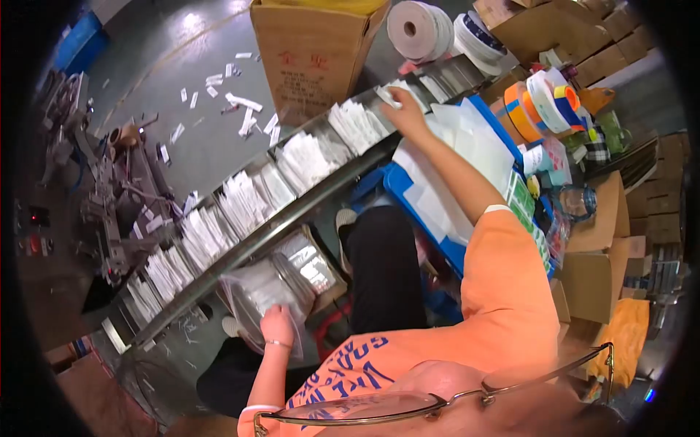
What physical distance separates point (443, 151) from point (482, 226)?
138 mm

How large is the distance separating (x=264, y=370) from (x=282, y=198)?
1.257 feet

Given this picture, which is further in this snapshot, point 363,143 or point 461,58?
point 461,58

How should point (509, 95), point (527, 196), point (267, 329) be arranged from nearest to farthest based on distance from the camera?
point (267, 329), point (527, 196), point (509, 95)

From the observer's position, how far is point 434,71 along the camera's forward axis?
2.089 ft

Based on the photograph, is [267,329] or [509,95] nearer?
[267,329]

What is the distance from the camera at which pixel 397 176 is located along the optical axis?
0.433 m

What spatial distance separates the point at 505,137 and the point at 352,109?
46.9 cm

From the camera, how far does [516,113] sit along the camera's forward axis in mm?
553

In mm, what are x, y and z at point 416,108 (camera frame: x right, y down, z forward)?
(110, -193, 370)

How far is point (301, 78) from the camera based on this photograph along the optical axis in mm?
530

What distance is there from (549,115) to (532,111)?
0.107m

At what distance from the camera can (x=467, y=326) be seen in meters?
0.216

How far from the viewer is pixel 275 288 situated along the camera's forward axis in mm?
497

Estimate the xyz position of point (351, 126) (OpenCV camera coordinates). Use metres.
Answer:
(-0.012, -0.191, 0.468)

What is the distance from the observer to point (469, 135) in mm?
468

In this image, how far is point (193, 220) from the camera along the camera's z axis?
0.389 metres

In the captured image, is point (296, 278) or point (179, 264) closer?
point (179, 264)

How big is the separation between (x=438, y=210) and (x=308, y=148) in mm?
304

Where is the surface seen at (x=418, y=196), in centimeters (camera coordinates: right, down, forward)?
(12.4, -3.5, 44.0)

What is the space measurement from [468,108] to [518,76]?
0.701 metres

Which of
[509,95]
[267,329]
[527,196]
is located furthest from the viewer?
[509,95]

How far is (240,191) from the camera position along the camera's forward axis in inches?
16.43
